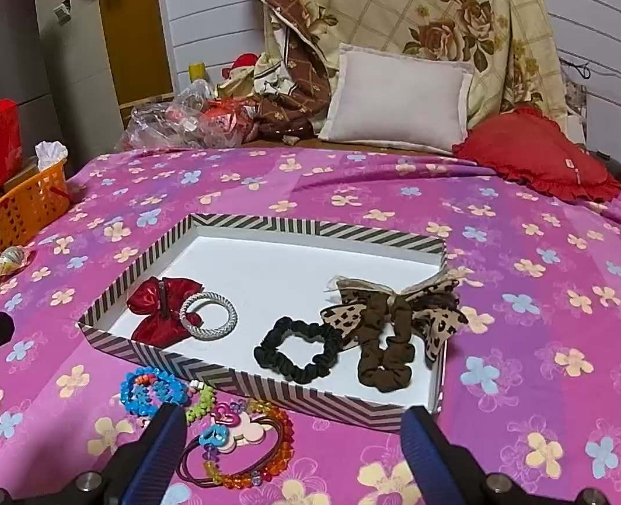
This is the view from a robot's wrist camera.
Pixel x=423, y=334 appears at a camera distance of 29.4 centimeters.
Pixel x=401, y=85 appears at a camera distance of 93.9 centimeters.
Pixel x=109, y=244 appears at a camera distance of 49.9 centimeters.
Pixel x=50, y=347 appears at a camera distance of 31.4 centimeters.
